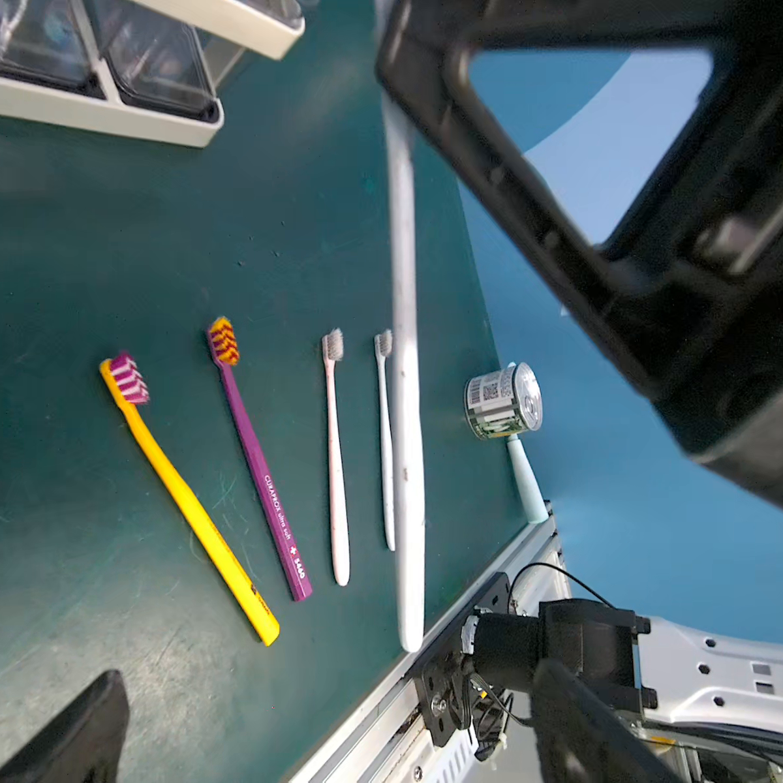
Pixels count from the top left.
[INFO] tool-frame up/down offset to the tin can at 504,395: Down: 10.2 cm.
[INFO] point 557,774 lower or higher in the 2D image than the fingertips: Lower.
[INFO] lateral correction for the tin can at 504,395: Right.
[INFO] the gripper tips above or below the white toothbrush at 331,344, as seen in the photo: Below.
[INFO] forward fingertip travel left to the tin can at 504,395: 38.0 cm.
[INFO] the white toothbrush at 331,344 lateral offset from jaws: Right: 0.2 cm.
